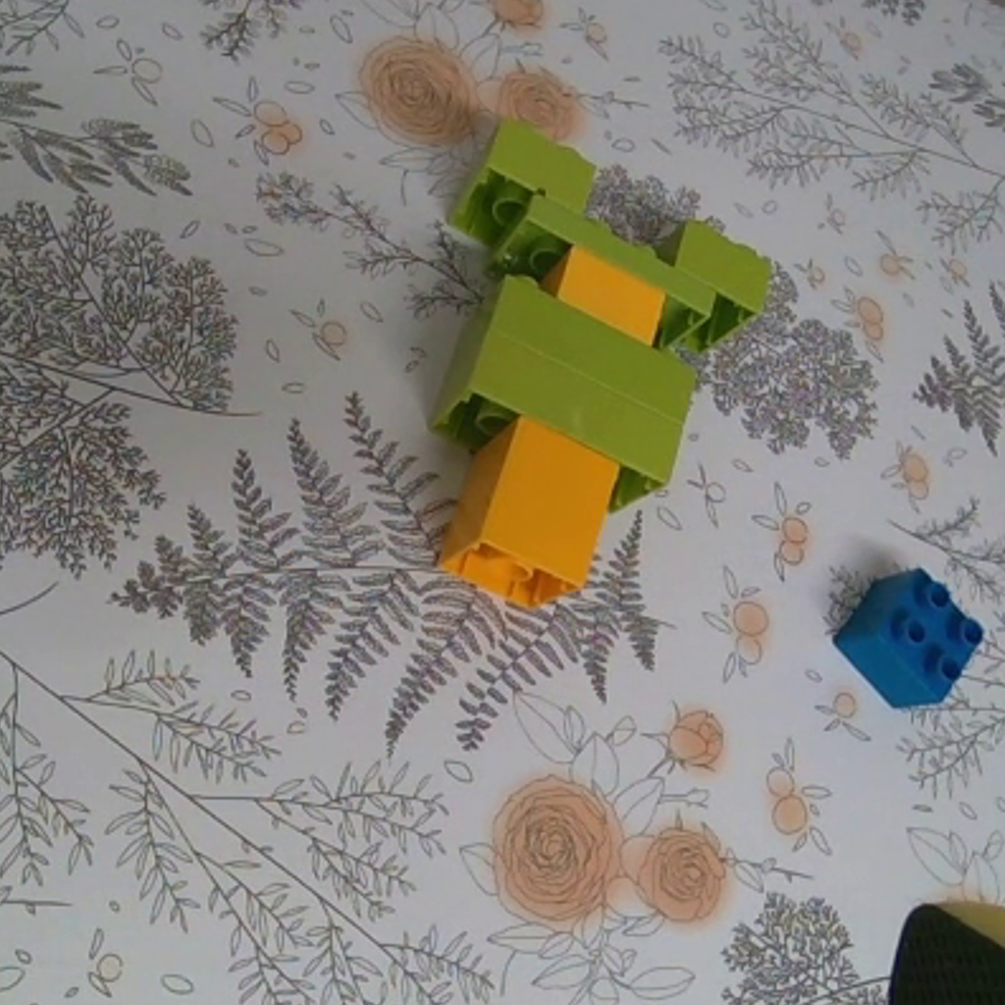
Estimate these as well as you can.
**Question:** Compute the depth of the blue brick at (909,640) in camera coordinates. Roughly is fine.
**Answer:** 31cm.

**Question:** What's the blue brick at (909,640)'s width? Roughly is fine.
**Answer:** 4cm.

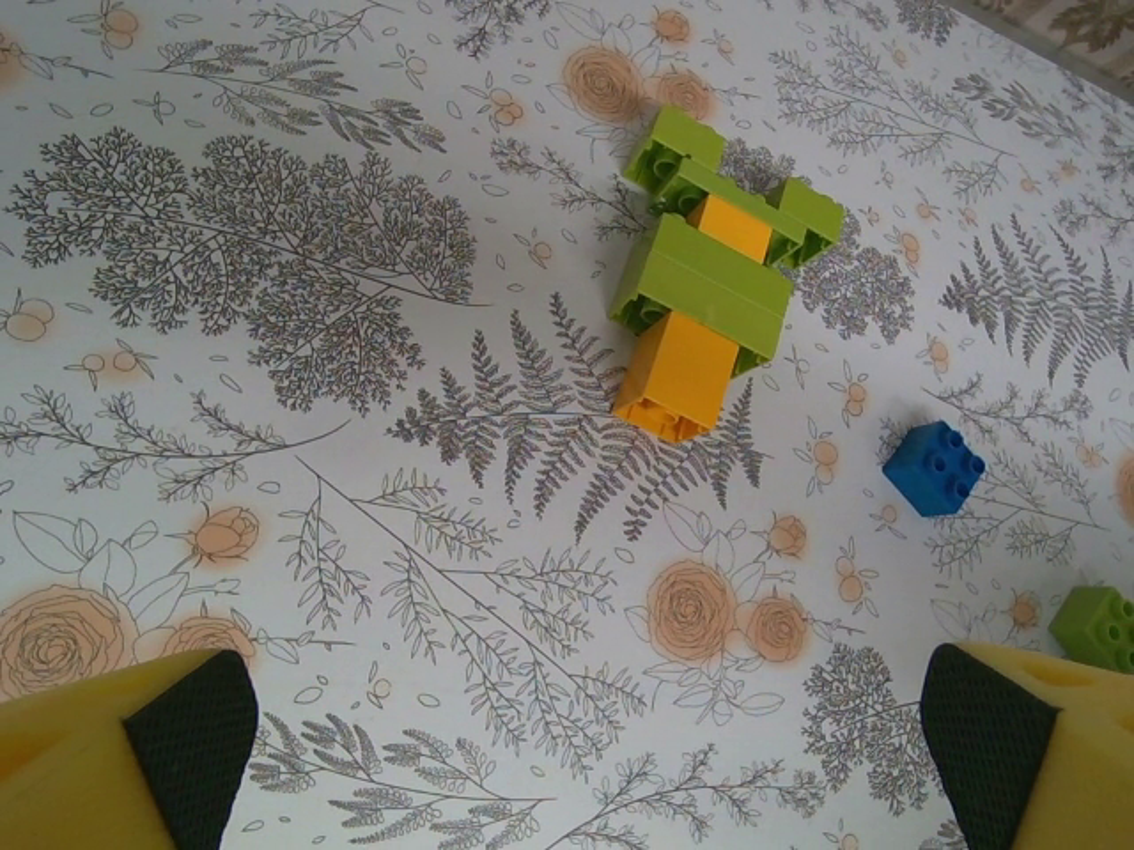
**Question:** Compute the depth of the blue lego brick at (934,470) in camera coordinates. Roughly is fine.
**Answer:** 31cm.

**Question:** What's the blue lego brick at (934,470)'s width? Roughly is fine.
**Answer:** 4cm.

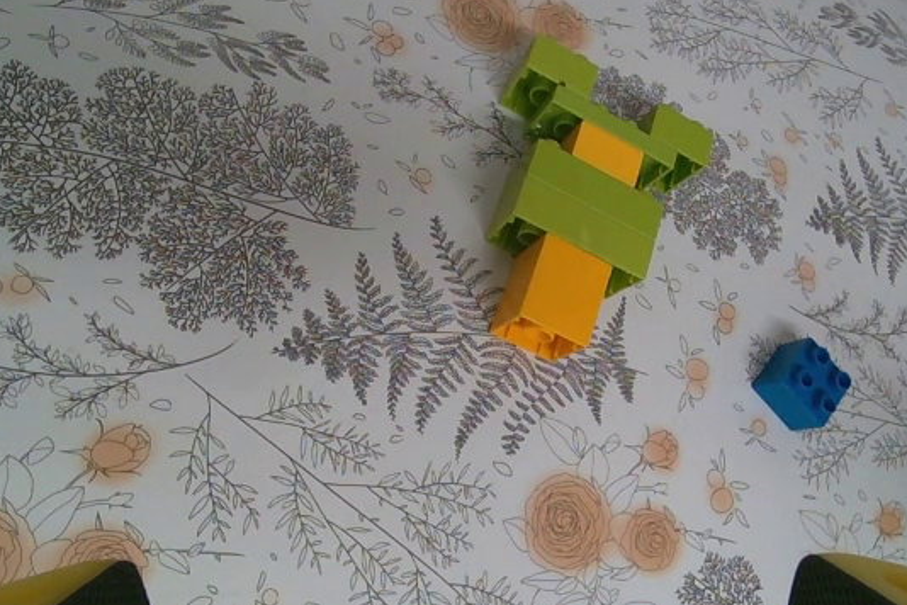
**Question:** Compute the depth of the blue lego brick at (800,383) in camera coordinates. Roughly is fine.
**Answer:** 31cm.

